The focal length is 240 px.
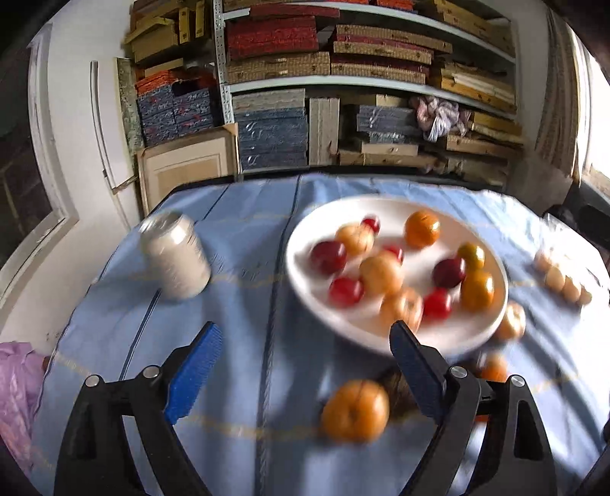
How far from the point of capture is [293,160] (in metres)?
1.259

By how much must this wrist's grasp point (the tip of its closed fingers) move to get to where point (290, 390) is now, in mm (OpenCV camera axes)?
(-12, 66, 32)

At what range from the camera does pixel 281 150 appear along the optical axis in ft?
3.987

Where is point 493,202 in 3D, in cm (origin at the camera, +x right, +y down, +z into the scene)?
(45.6, -14.0, 42.0)

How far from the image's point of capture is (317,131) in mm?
1157

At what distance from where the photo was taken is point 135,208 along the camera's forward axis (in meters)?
1.174

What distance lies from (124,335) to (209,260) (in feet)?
0.486

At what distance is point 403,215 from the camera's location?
1.067 feet

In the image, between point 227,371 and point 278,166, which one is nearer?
point 227,371

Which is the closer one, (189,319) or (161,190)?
(189,319)

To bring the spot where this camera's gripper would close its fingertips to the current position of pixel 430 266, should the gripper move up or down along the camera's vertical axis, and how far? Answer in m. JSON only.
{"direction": "up", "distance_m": 0.027}

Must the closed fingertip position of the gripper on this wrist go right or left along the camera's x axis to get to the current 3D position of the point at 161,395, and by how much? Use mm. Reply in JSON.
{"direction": "left", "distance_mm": 47}

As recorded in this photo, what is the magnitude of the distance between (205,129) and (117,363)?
1304mm

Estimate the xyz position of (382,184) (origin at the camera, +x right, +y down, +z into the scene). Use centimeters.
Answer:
(16.7, -16.3, 46.9)

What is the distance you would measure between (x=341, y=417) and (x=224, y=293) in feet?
0.572

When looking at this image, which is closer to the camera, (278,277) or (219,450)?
(219,450)

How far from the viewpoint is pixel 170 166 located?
109.7cm

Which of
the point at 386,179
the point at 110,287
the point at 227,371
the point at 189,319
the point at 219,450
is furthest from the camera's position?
the point at 386,179

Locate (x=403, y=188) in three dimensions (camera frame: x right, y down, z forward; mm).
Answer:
(209, -151, 452)

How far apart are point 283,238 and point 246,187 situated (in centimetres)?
24.3

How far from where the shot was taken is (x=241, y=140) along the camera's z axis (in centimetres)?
115.9

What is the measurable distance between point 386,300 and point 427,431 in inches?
4.62

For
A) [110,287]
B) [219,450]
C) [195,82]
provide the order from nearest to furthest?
[219,450] → [110,287] → [195,82]

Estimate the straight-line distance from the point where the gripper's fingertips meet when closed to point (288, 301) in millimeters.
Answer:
101

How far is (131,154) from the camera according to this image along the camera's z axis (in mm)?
1041

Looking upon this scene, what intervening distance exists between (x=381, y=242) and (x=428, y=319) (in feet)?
0.442

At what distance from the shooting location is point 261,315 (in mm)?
218
